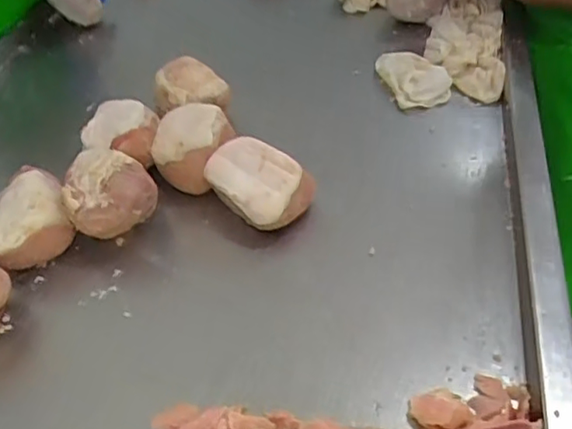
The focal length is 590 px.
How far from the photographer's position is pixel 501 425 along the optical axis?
0.52 meters

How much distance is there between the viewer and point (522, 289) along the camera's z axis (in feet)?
2.26

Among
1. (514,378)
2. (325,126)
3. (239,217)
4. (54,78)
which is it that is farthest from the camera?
(54,78)

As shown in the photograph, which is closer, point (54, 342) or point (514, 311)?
point (514, 311)

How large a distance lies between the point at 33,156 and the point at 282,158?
525 millimetres

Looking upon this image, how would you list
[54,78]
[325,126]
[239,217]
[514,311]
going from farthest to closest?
[54,78] → [325,126] → [239,217] → [514,311]

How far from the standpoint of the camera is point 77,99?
3.909 ft

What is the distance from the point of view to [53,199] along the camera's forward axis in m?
0.81

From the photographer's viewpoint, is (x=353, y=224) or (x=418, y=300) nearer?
(x=418, y=300)

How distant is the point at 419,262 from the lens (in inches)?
28.41

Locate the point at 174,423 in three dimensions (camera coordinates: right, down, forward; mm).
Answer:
(-119, 224, 629)

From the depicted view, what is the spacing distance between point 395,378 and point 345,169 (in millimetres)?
581

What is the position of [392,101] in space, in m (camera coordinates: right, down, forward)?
(0.185, -0.197, 1.024)

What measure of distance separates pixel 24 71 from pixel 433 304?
41.15 inches

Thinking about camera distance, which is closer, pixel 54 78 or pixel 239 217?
pixel 239 217

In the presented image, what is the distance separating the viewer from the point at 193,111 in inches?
35.94

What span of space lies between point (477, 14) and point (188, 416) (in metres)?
0.90

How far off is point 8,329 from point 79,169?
22.8 centimetres

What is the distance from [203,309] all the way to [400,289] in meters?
0.25

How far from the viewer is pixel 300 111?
3.818ft

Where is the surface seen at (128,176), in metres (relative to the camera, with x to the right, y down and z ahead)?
(-0.219, -0.052, 0.818)

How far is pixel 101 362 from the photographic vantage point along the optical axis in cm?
71.9

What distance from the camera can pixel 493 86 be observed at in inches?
37.56
